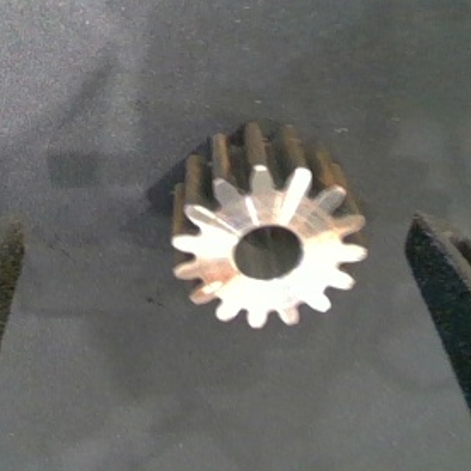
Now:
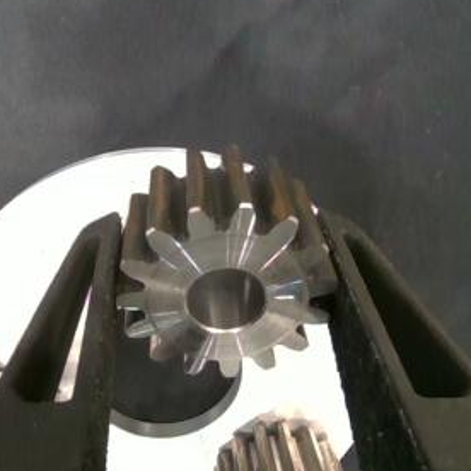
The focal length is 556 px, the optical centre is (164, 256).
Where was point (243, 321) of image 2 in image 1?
moved
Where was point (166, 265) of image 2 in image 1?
moved
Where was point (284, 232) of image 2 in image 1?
moved
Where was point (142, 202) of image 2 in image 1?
on the gripper
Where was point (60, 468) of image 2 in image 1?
on the gripper
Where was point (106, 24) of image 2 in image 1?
out of view
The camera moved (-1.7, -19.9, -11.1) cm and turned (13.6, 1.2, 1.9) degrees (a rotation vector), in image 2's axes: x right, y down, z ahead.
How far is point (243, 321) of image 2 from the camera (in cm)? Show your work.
Same point in image 1: it moved, so can't triangulate
Depth by eye ≈ 10.6 cm
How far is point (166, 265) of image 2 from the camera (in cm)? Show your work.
Same point in image 1: it moved, so can't triangulate
Depth by eye ≈ 10.2 cm
